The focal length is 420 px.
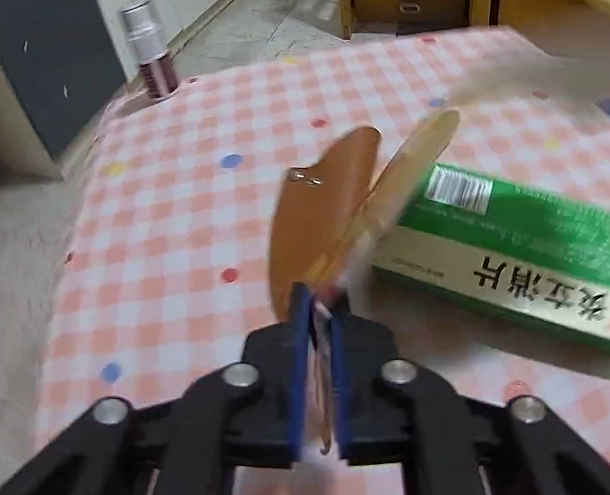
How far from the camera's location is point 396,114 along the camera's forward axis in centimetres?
29.4

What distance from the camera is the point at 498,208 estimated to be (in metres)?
0.193

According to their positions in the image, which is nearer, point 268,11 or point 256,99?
point 256,99

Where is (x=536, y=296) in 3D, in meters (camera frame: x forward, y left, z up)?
(0.162, -0.101, -0.024)

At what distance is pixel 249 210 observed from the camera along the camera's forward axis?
252mm

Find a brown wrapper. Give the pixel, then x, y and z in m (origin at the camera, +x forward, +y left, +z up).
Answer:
(318,205), at (0.230, -0.008, 0.023)

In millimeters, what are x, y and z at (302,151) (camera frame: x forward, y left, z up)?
(279, 2, 65)

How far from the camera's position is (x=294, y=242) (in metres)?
0.222

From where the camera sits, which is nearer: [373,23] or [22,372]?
[22,372]

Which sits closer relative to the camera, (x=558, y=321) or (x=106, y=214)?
(x=558, y=321)

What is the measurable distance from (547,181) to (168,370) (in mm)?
249

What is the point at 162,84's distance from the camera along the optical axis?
13.46 inches

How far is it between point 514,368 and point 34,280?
94.4 centimetres

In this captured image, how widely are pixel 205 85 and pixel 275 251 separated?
0.217 m

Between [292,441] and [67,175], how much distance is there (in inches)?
45.54

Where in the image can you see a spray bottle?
(150, 44)

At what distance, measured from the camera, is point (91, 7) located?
2.926ft

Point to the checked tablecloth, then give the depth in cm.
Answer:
[184,225], 25.2 cm

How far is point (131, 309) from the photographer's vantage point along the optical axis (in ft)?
0.715

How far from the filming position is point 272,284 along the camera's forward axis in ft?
0.700
